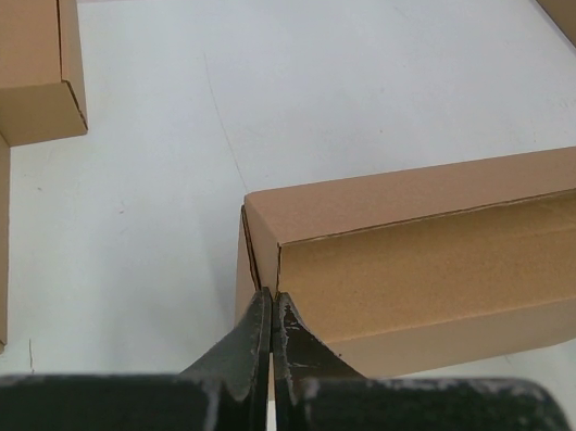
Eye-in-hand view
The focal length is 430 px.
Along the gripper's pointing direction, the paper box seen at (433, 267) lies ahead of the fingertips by 1.6 inches.
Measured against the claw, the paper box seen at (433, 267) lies right.
